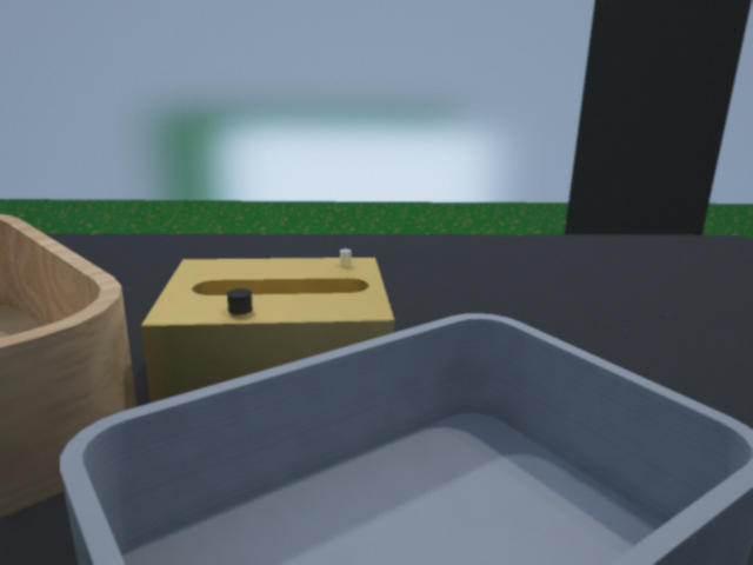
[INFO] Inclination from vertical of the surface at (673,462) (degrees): 0°
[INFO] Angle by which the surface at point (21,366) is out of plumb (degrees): 0°
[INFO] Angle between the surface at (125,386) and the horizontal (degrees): 89°
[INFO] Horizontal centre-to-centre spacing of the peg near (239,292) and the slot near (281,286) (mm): 32mm
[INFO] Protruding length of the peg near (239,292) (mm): 8mm
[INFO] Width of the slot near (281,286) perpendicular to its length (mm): 20mm
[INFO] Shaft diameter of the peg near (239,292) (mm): 10mm
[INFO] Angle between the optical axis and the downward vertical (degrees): 70°
